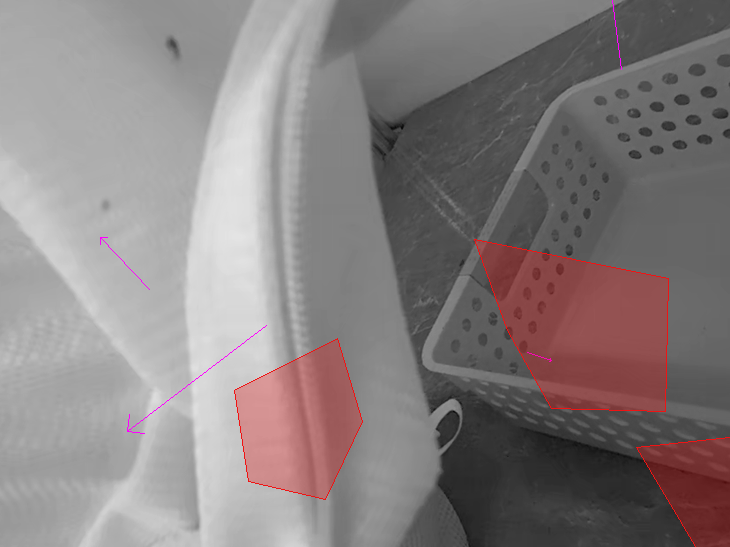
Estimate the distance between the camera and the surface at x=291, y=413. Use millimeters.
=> 71 mm.
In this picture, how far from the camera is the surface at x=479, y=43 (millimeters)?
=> 737 mm.
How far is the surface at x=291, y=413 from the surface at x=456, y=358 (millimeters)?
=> 310 mm.
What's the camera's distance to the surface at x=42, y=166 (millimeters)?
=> 74 mm.
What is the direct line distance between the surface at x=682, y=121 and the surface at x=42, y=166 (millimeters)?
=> 412 mm.
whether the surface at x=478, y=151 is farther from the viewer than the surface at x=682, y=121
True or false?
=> True.
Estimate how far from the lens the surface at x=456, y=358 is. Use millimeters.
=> 373 mm.
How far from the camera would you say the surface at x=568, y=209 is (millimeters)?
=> 431 mm.
